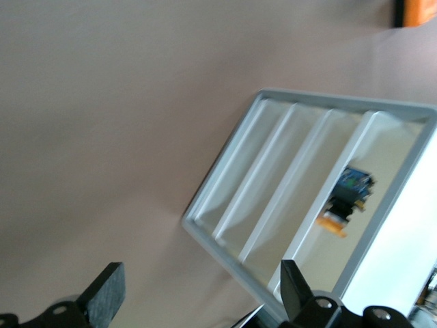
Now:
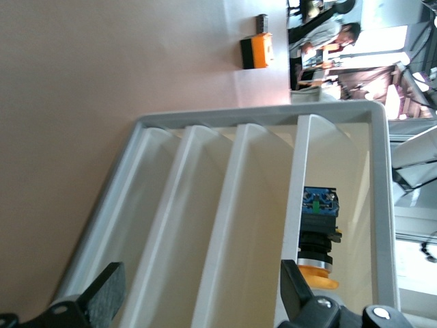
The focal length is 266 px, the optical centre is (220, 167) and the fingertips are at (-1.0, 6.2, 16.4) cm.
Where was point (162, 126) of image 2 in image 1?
[276, 98]
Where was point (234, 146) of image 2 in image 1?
[313, 126]
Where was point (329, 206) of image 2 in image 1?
[358, 185]
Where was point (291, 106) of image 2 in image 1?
[365, 101]
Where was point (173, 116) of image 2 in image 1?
[283, 93]
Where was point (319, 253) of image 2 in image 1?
[341, 212]
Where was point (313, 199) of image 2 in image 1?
[350, 177]
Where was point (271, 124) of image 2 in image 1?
[350, 111]
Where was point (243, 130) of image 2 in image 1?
[324, 115]
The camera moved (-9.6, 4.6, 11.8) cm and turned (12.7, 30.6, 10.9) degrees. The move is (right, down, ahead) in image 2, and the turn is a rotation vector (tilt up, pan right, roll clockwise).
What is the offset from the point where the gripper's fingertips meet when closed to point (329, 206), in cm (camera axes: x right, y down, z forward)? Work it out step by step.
Same point in image 1: (358, 185)
Lens distortion: small
Corrected for the turn = (358, 185) rotated by (-12.7, -30.6, -10.9) degrees = (213, 230)
Shift in x = 213 − 329 = -116 px
Pixels from centre = 213 − 220 = -7 px
Depth = (focal length × move right − pixels from centre × move ahead) ÷ shift = (266 × (-9.6) − (-7) × 11.8) ÷ (-116) = (-2553.6 − (-82.6)) ÷ (-116) = -2471 ÷ (-116) = 21.3 cm
Right of the camera = (x − centre x) × depth ÷ focal length = (329 − 220) × 21.3 ÷ 266 = 8.7 cm
Down from the camera = (y − centre y) × depth ÷ focal length = (206 − 167) × 21.3 ÷ 266 = 3.1 cm
From the fingertips = (right, down, depth) − fingertips = (8.7, 3.1, 21.3) − (-1.0, 6.2, 16.4) = (9.7, -3.1, 4.9) cm
Between the fingers? no
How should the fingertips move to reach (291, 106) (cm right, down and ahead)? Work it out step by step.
Same point in image 1: (365, 101)
Lens distortion: small
Corrected for the turn = (365, 101) rotated by (-12.7, -30.6, -10.9) degrees = (202, 156)
Shift in x = 202 − 291 = -89 px
Pixels from centre = 202 − 220 = -18 px
Depth = (focal length × move right − pixels from centre × move ahead) ÷ shift = (266 × (-9.6) − (-18) × 11.8) ÷ (-89) = (-2553.6 − (-212.4)) ÷ (-89) = -2341.2 ÷ (-89) = 26.3 cm
Right of the camera = (x − centre x) × depth ÷ focal length = (291 − 220) × 26.3 ÷ 266 = 7.0 cm
Down from the camera = (y − centre y) × depth ÷ focal length = (106 − 167) × 26.3 ÷ 266 = -6.0 cm
From the fingertips = (right, down, depth) − fingertips = (7.0, -6.0, 26.3) − (-1.0, 6.2, 16.4) = (8.0, -12.2, 9.9) cm
Between the fingers? no
